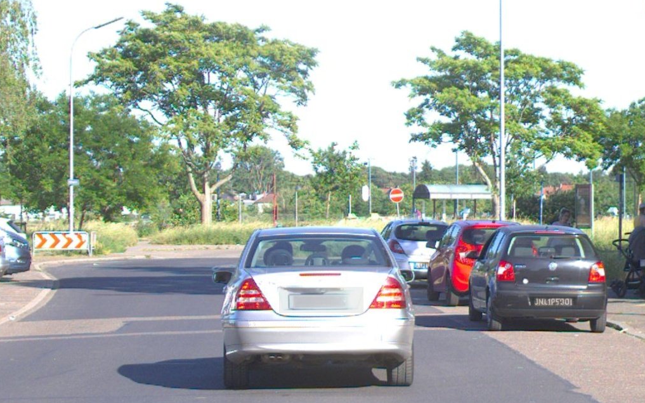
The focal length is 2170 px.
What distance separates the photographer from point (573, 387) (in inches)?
772

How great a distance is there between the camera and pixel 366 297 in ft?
58.8

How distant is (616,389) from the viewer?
1943cm

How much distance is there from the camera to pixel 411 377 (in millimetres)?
18818

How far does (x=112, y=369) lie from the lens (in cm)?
2231

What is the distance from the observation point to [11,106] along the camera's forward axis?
79.6m

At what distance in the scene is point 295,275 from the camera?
59.4ft

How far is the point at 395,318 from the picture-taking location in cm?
1806

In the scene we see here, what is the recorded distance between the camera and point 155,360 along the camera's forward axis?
2331 centimetres
